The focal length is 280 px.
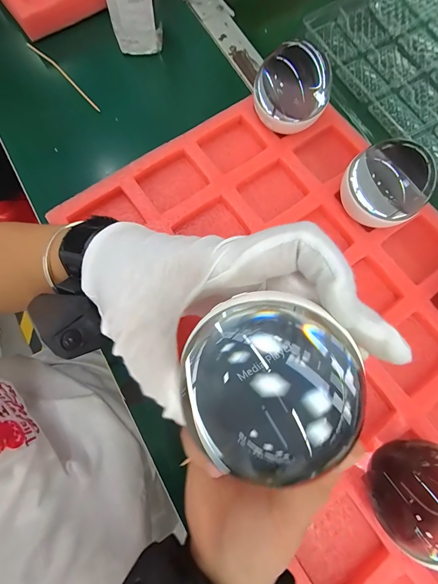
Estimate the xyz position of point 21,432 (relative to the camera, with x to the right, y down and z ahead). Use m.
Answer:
(-0.147, 0.105, 0.207)

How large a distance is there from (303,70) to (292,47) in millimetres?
21

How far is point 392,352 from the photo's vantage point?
11.4cm

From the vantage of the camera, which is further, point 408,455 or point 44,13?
point 44,13

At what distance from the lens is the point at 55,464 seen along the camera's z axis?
0.23 metres

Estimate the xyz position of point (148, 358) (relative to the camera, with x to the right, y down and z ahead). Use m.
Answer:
(-0.032, 0.030, 0.126)

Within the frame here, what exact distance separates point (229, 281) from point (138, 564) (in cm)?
16.3

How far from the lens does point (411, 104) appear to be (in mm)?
371

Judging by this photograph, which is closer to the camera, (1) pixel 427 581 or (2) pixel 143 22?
(1) pixel 427 581

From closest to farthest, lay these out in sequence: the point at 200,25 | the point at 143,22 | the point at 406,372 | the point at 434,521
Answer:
the point at 434,521 < the point at 406,372 < the point at 143,22 < the point at 200,25

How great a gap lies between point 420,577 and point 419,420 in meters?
0.12

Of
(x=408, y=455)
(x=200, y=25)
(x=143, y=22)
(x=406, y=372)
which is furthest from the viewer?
(x=200, y=25)

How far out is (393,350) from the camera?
0.11m

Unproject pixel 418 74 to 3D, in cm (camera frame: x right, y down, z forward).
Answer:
(27.6, -30.3, 38.5)

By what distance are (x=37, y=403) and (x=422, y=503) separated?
34.3 cm

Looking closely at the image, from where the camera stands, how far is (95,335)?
0.16 meters

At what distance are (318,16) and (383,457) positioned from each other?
531mm

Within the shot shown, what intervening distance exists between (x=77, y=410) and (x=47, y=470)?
0.265ft

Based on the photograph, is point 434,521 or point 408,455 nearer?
point 434,521

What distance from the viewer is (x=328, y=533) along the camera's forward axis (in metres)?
0.23

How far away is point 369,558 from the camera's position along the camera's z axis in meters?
0.23

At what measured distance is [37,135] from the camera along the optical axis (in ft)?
1.82

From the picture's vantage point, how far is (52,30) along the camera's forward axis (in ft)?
1.18
